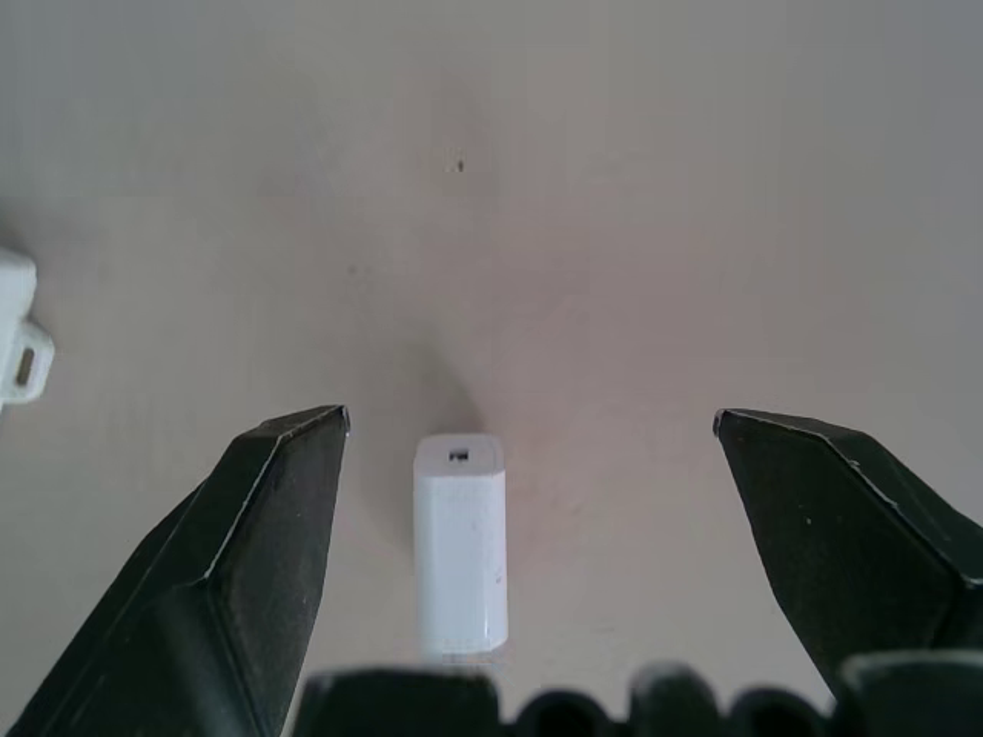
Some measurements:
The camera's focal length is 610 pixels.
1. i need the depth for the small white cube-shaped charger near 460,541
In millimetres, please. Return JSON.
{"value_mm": 129}
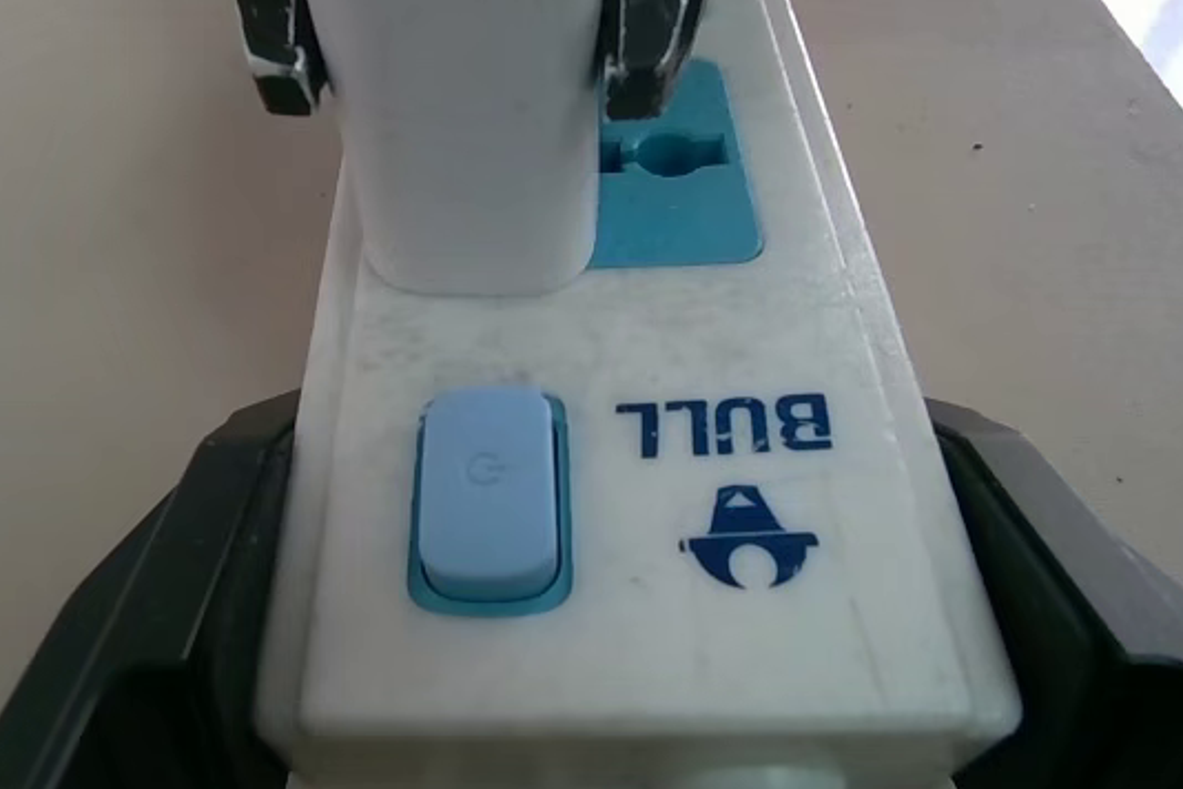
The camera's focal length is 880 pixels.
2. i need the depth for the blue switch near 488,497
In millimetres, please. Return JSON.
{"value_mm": 72}
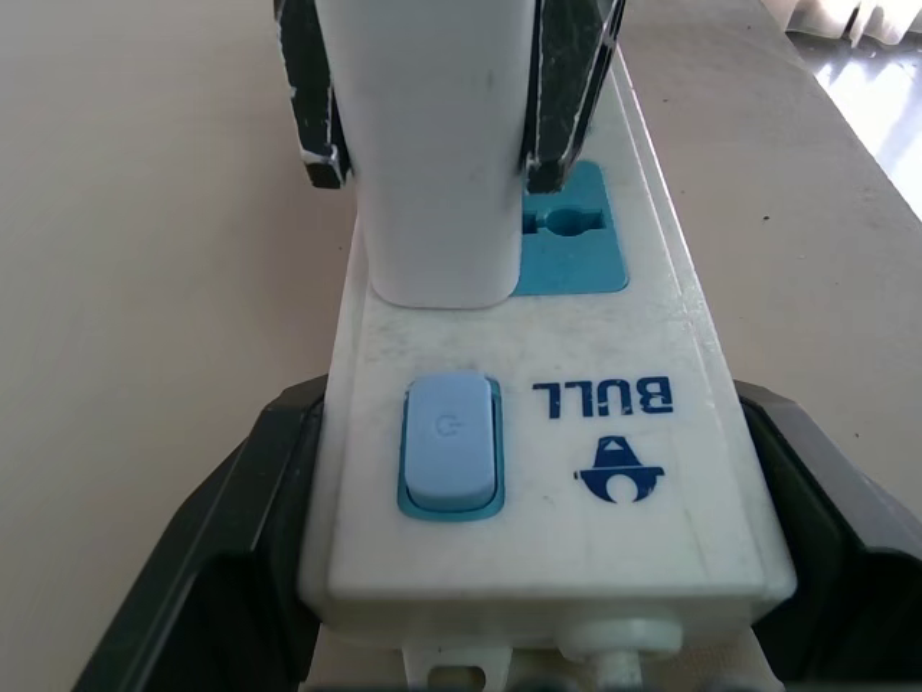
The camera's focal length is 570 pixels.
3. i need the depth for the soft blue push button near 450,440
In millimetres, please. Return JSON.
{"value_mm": 73}
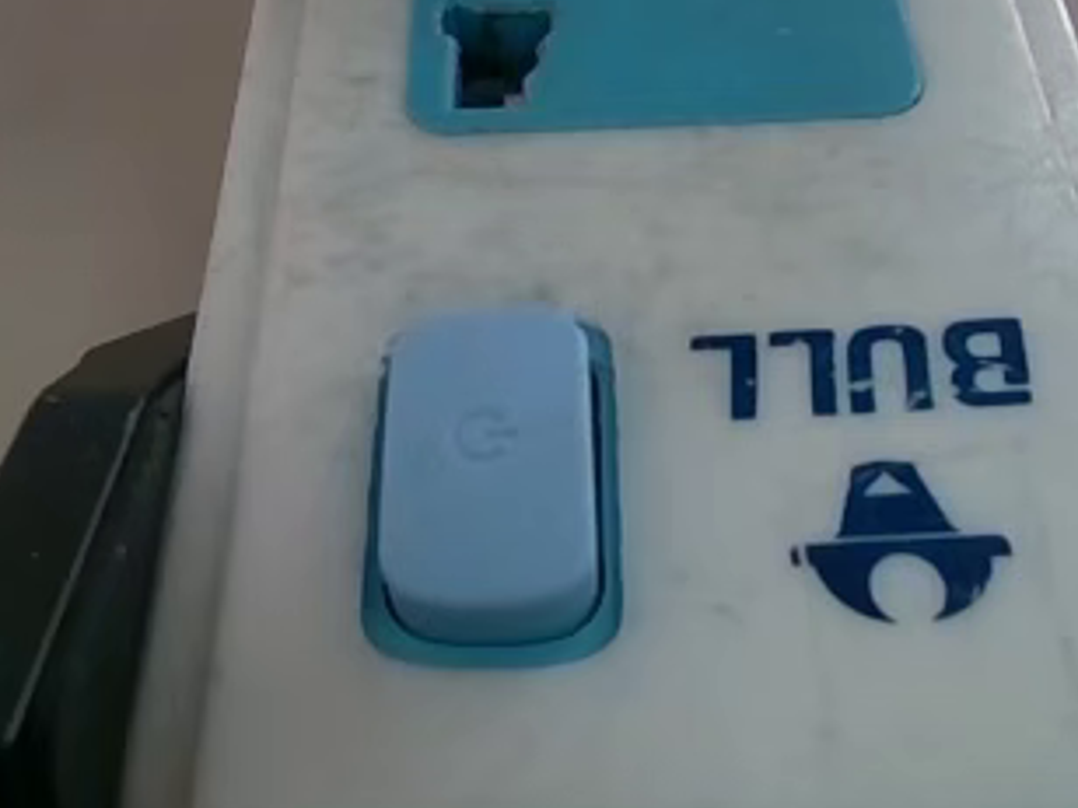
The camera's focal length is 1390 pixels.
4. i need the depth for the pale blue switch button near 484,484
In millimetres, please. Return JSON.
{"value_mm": 69}
